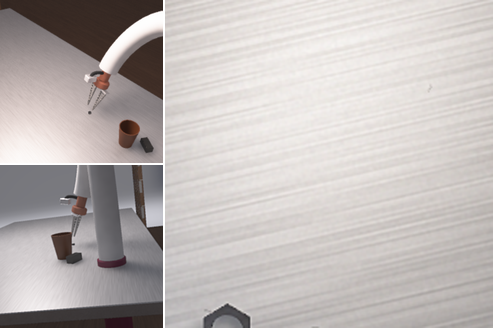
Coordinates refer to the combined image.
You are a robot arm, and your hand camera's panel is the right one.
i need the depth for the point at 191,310 Its depth is about 6.6 in.
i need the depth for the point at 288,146 Its depth is about 7.1 in.
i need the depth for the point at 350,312 Its depth is about 6.8 in.
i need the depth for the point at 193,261 Its depth is about 6.7 in.
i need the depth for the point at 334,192 Its depth is about 7.1 in.
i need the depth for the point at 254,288 Its depth is about 6.7 in.
